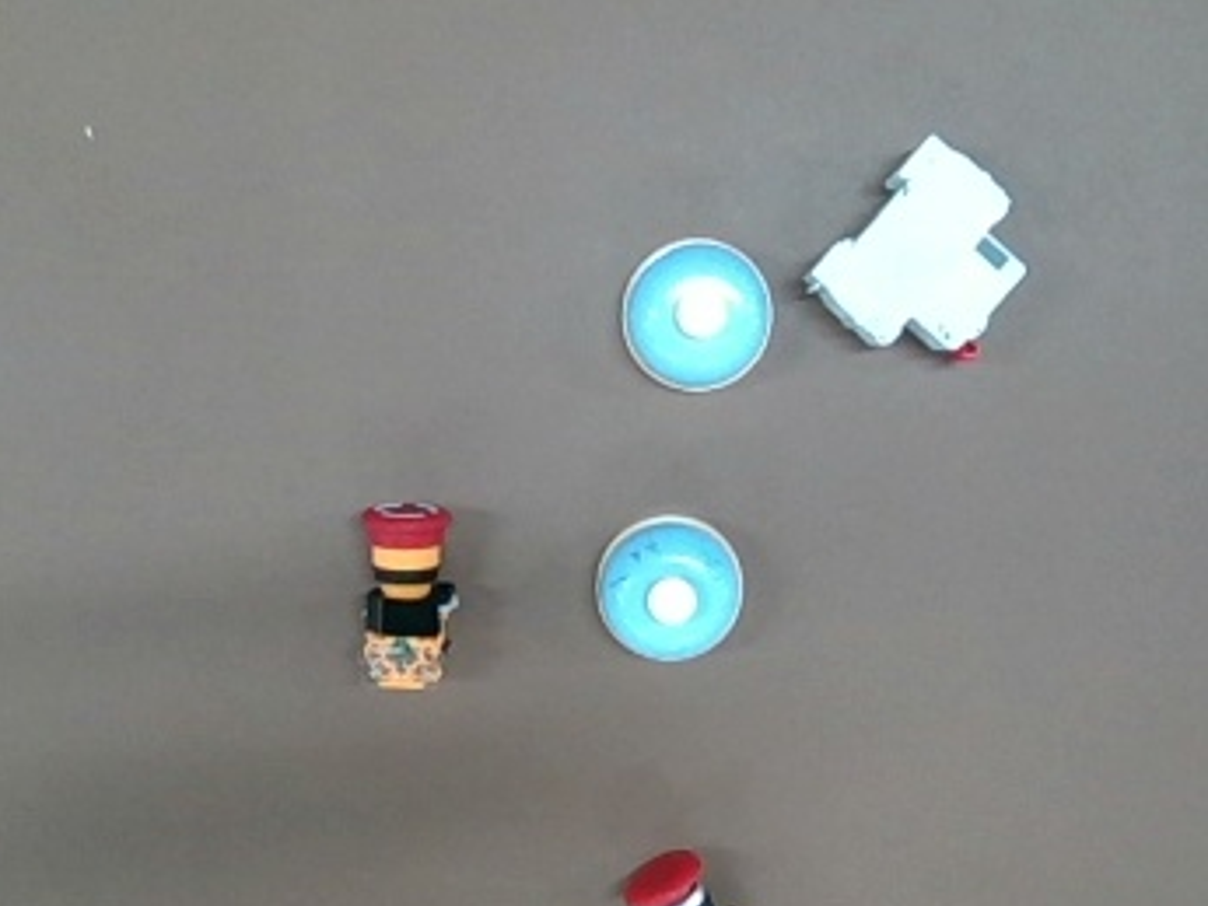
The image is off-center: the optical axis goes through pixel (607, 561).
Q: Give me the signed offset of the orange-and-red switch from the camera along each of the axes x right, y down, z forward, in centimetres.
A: (-8.7, 1.3, 57.8)
